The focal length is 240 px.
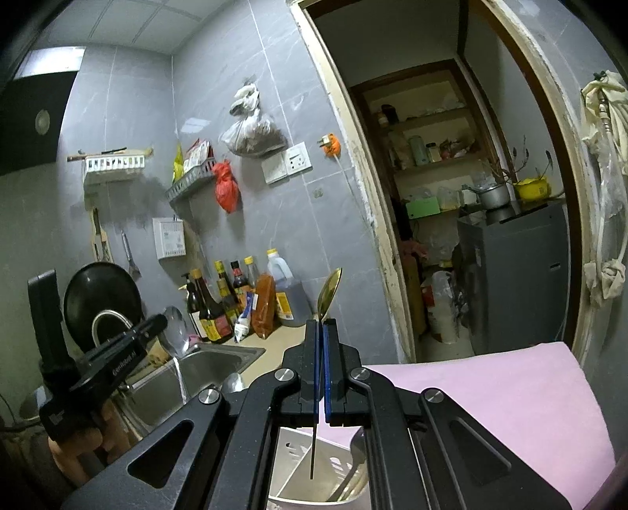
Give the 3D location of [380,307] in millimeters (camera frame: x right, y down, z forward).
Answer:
(197, 132, 712)

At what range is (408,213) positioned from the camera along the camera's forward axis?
165.2cm

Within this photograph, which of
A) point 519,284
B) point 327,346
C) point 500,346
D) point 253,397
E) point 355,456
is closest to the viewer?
point 253,397

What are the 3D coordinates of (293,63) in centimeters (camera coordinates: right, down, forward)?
(-7.5, -67.8, 60.0)

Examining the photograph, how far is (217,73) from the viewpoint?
72.6 cm

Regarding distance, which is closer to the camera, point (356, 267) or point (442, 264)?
point (356, 267)

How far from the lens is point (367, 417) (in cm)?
6.6

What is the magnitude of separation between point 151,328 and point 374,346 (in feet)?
2.288

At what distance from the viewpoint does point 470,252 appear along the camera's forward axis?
1.062 metres

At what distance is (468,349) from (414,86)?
6.796 ft

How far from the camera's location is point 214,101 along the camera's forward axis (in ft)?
2.518

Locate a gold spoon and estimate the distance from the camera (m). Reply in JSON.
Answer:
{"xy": [328, 292], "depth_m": 0.128}

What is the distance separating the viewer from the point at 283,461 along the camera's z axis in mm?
208

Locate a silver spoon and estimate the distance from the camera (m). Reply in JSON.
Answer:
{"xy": [176, 332], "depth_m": 0.225}

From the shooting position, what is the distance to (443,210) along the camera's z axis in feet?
5.211

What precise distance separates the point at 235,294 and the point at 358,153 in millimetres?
651

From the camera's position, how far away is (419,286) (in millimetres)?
1494

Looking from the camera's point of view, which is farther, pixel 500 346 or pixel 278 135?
pixel 500 346

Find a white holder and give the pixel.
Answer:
(298, 462)

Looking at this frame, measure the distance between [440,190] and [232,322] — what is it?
1728 mm
